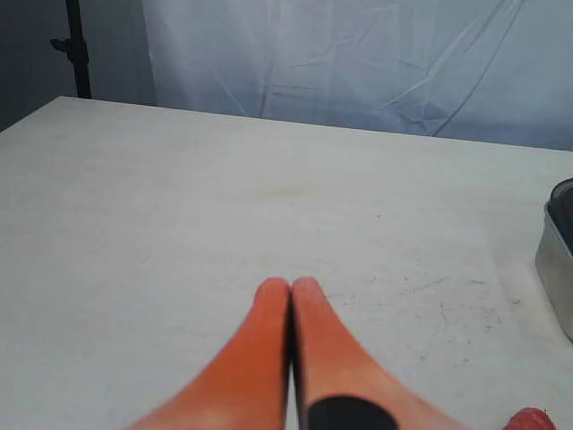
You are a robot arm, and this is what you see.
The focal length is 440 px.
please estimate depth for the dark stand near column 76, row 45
0.709 m.

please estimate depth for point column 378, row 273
0.400 m.

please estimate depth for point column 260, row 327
0.089 m.

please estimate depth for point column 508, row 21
0.632 m.

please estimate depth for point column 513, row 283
0.404 m.

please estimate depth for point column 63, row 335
0.323 m.

